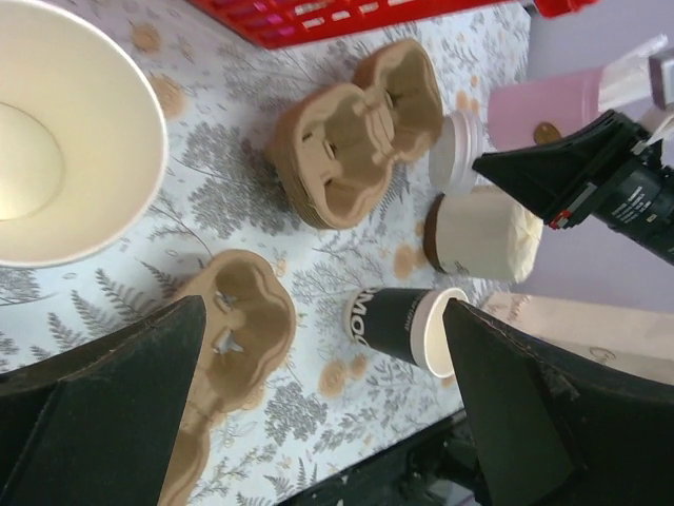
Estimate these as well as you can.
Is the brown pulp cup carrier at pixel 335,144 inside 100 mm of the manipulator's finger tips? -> No
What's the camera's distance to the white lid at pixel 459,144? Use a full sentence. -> The depth of the white lid at pixel 459,144 is 395 mm.
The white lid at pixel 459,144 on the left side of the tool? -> No
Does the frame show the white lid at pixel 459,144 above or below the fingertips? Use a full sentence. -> The white lid at pixel 459,144 appears above the fingertips in the frame.
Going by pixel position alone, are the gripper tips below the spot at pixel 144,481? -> No.
